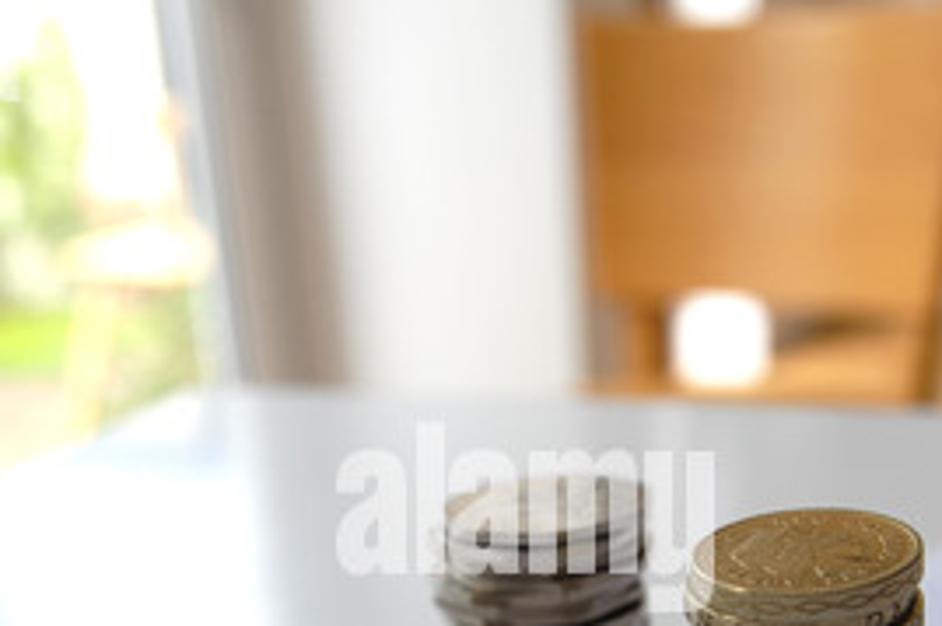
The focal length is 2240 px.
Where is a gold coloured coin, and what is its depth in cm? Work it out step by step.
Location: (807, 564)
Opposite edges: (691, 575), (922, 554)
Apparent size = √((922 - 691)² + (575 - 554)²) = 232 px
True size ≈ 2.3 cm
Distance from the camera = focal length × true size / apparent size = 2240 × 2.3 / 232 = 22.2 cm
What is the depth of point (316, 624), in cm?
33.8
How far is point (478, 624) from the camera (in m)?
0.266
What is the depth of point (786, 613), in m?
0.218
